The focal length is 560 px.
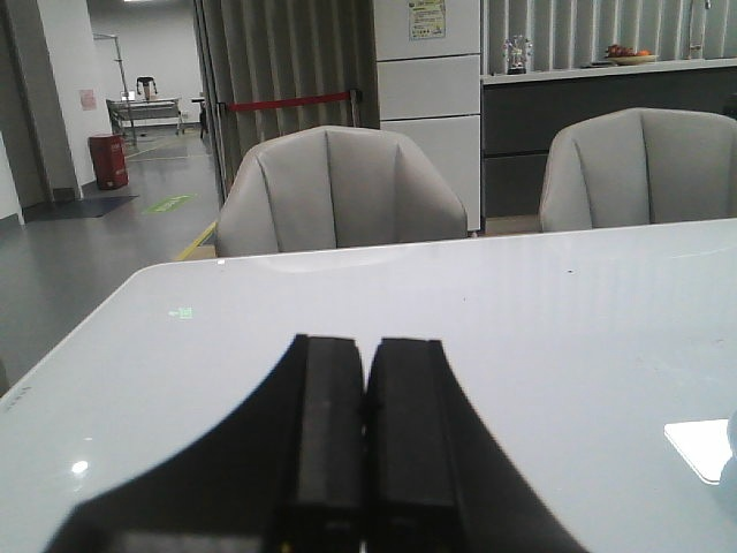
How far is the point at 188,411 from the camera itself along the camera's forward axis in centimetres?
49.2

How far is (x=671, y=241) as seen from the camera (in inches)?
33.03

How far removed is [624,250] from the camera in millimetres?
814

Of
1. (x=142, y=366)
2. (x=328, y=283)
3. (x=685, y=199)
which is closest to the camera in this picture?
(x=142, y=366)

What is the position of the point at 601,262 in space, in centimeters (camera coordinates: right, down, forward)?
(31.7, 1.5, 77.4)

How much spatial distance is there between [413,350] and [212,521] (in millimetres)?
54

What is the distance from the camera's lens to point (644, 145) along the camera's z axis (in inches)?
43.46

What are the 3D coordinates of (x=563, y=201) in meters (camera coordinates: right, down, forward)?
(0.353, -0.091, 1.032)

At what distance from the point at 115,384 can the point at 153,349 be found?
71mm

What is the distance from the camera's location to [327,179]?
1198mm

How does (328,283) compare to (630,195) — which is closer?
(328,283)

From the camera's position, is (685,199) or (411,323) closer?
(411,323)

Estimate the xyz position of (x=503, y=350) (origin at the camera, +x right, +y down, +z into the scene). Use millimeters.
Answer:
(131, 97, 553)

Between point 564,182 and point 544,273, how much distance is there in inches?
14.27

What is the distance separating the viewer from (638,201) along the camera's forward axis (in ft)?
3.58

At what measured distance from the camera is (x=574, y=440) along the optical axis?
41.7 cm

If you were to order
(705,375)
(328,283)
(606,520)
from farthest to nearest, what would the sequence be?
1. (328,283)
2. (705,375)
3. (606,520)

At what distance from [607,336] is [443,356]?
516 millimetres

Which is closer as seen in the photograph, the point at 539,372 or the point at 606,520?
the point at 606,520

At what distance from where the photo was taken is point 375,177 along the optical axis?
117.6 centimetres

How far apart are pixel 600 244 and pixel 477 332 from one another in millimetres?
352

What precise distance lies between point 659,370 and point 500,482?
1.615ft

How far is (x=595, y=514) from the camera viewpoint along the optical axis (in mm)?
348
